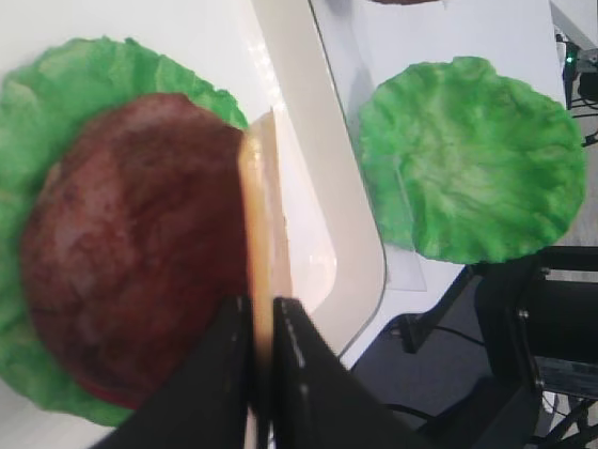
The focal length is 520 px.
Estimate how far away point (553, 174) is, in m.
0.253
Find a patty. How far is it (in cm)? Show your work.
Location: (128, 242)
Endpoints: (43, 341), (237, 130)
Span in pixels = √((237 − 43)² + (341 − 130)²) = 287 px
Physical span ≈ 8.5 cm
Depth = focal length × physical span / span in pixels = 520 × 8.5 / 287 = 15.4 cm
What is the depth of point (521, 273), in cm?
45.4
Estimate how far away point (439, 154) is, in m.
0.281
